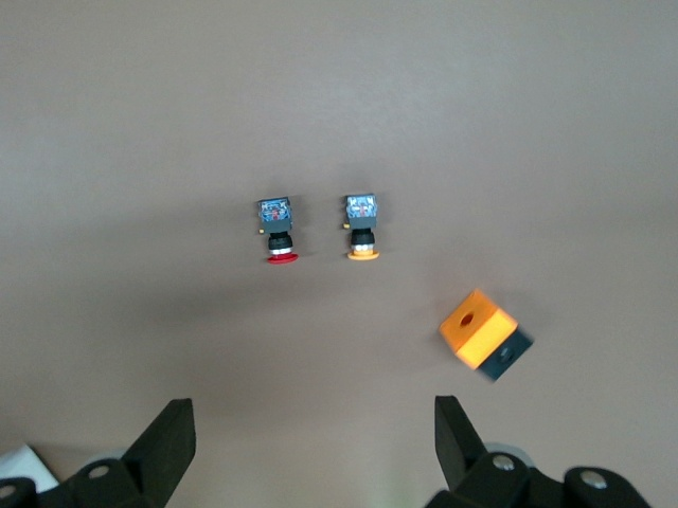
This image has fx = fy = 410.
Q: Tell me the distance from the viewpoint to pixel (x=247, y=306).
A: Approximately 53.0 cm.
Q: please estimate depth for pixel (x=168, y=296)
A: Roughly 52.1 cm.
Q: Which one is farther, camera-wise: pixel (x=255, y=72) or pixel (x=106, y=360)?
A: Looks like pixel (x=106, y=360).
